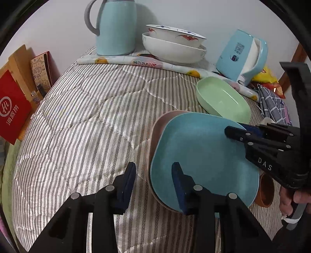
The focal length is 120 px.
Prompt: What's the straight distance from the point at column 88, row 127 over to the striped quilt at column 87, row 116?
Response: Around 2.2 centimetres.

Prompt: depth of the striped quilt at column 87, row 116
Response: Around 18.1 centimetres.

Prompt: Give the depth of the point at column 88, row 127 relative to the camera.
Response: Around 17.1 centimetres.

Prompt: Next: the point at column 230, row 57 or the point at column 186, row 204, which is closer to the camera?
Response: The point at column 186, row 204.

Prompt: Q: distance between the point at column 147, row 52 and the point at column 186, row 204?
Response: Around 40.4 centimetres.

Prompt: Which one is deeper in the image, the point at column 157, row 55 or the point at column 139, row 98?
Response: The point at column 157, row 55.

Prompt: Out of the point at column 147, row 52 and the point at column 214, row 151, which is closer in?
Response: The point at column 214, row 151.

